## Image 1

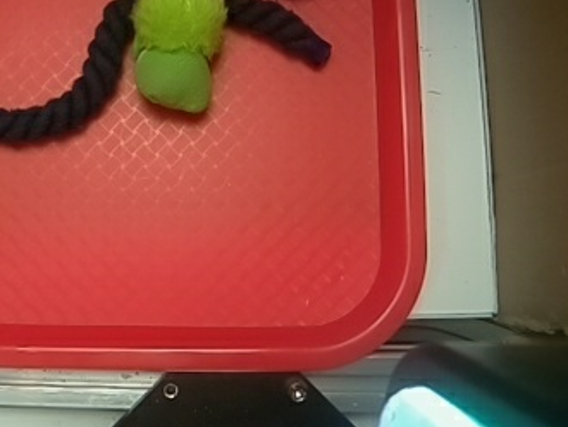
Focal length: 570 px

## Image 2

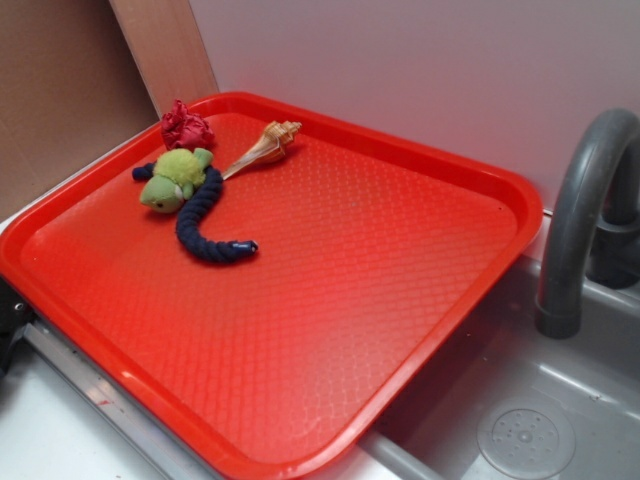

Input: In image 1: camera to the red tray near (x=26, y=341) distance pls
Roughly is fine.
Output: 26 cm.
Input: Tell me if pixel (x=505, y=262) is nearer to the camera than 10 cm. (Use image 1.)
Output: No.
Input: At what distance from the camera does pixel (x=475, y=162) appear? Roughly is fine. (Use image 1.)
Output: 32 cm.
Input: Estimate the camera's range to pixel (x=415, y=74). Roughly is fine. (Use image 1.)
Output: 30 cm.
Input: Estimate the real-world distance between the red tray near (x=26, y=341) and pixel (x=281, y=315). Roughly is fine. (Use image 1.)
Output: 13 cm.
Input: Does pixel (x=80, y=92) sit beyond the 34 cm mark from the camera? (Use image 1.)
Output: No.
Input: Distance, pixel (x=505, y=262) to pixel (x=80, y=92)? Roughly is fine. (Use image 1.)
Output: 23 cm.
